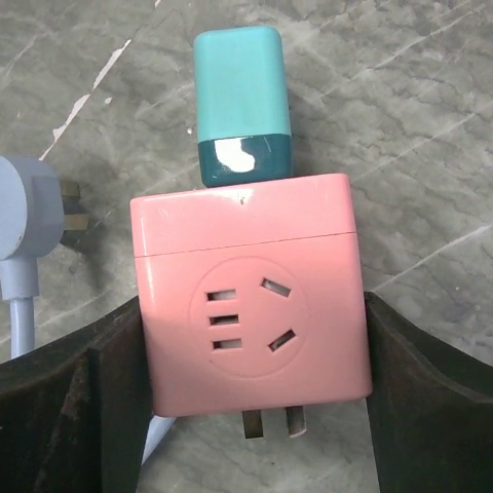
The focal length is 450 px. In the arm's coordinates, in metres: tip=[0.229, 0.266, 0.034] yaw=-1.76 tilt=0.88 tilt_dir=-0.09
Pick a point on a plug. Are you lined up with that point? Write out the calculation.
Plug: pixel (251, 302)
Spot straight below the gripper: (262, 300)
Error right in the image ≈ 0.003 m
Error up in the image ≈ 0.003 m
Image right, in the arm's axes = (cos(yaw), sin(yaw)) = (cos(-1.76), sin(-1.76)) = (-0.188, -0.982)
Image up, in the arm's axes = (-sin(yaw), cos(yaw)) = (0.982, -0.188)
Move = error right · image right + error up · image up = 0.003 · (-0.188, -0.982) + 0.003 · (0.982, -0.188) = (0.002, -0.004) m
Goal = tip + move = (0.229, 0.266) + (0.002, -0.004) = (0.231, 0.262) m
Distance to move = √(0.002² + (-0.004)²) = 0.004 m
Lined up (within 0.02 m)? 0.004 < 0.02, so yes
